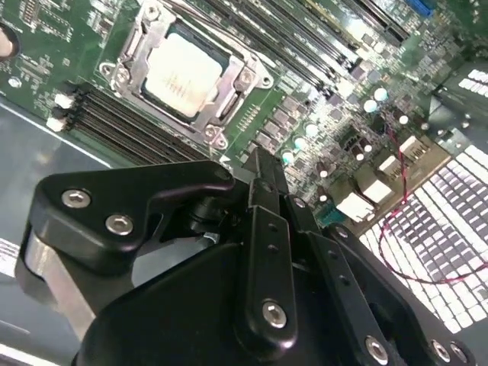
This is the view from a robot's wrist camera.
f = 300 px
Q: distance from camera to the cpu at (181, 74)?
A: ~19.9 cm
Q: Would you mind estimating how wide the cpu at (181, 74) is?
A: ~4.8 cm
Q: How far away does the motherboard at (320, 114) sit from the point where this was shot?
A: ~21.6 cm
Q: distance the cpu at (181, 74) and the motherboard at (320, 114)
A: ~10.0 cm
